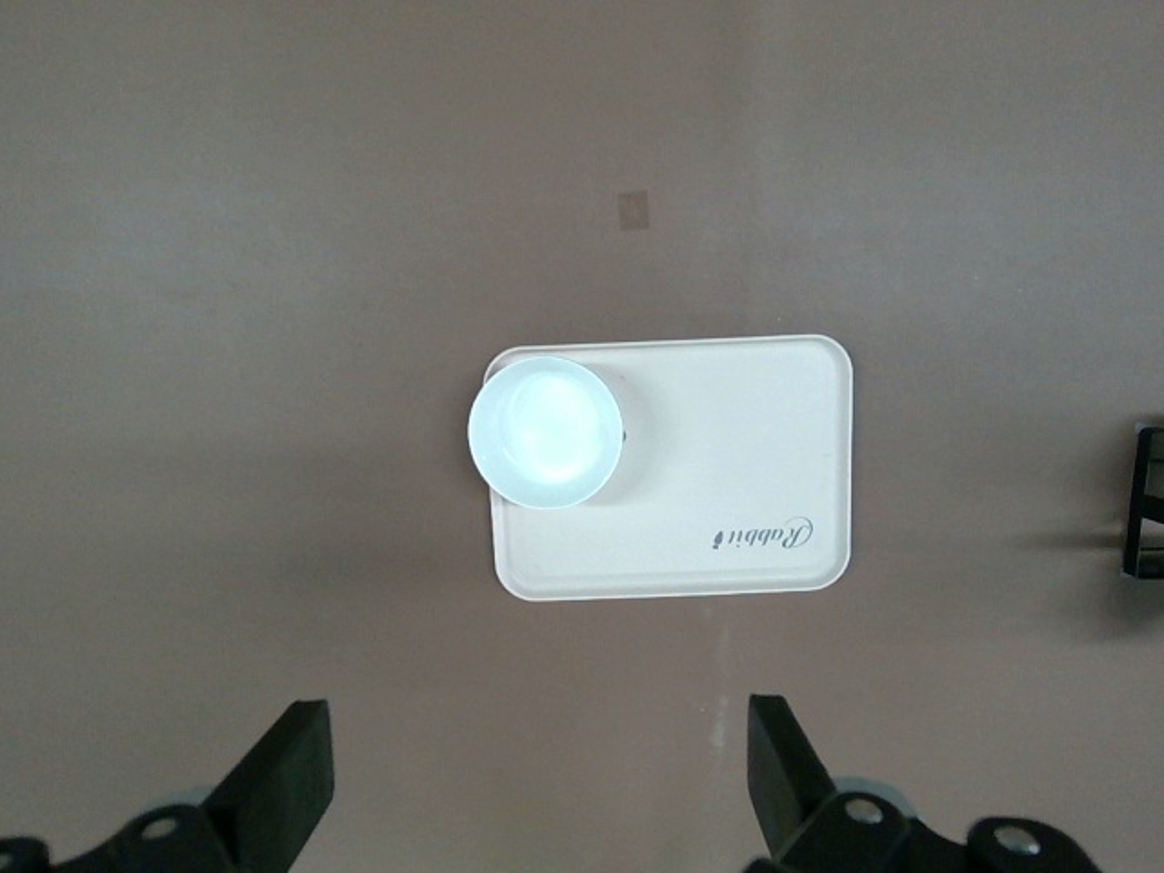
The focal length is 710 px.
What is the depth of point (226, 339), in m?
0.589
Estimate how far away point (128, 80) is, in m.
0.559
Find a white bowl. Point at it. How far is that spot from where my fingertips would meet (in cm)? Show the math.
Where the fingertips would meet: at (543, 710), depth ≈ 16.4 cm
White bowl: at (542, 419), depth ≈ 57.8 cm
Ahead = object depth - fingertip depth = 57.8 - 16.4 = 41.4 cm
Right of the fingertips ≈ -2.6 cm
Down from the fingertips ≈ -8.3 cm
Total distance = √(ahead² + right² + down²) = √(41.4² + (-2.6)² + (-8.3)²) = 42.3 cm
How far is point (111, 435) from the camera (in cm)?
60.2
